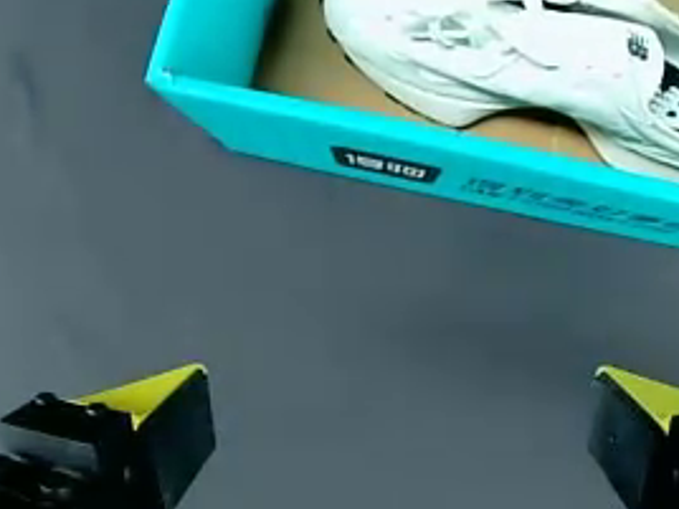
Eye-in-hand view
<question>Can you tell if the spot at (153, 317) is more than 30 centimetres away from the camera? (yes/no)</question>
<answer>yes</answer>
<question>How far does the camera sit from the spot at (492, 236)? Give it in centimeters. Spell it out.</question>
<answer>thirty-four centimetres</answer>
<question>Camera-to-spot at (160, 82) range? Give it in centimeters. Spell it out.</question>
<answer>twenty-one centimetres</answer>
